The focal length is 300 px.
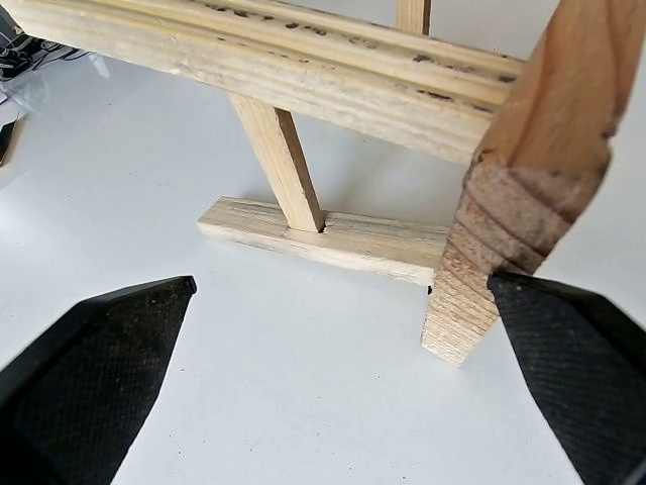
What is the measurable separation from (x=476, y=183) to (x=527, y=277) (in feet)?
0.104

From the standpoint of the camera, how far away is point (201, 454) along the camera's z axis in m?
0.177

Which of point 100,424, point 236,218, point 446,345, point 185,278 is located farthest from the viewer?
point 236,218

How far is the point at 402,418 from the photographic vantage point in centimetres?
16.7

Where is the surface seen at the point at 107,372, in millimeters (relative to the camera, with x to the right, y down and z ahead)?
(-46, 23, 63)

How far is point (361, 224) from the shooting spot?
0.749 feet

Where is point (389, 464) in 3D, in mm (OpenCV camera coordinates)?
(29, 103, 156)

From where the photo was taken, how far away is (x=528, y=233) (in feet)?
0.281

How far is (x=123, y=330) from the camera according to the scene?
0.068 meters

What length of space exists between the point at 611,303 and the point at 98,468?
109mm

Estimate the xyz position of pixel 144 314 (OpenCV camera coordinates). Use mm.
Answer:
(-46, 13, 75)

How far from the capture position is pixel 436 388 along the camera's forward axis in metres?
0.172

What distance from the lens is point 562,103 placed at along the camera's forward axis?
7.4 centimetres

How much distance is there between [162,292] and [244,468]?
0.135 meters

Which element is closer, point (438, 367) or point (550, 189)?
point (550, 189)

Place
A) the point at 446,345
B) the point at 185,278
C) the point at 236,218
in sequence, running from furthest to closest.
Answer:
the point at 236,218 > the point at 446,345 > the point at 185,278

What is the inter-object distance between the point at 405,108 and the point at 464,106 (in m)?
0.017

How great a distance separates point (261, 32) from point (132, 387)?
0.375 ft

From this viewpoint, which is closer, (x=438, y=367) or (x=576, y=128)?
(x=576, y=128)

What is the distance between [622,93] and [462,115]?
36 mm

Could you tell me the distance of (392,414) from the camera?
0.555 ft

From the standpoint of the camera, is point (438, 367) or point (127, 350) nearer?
point (127, 350)

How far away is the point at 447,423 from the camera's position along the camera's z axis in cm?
16.1
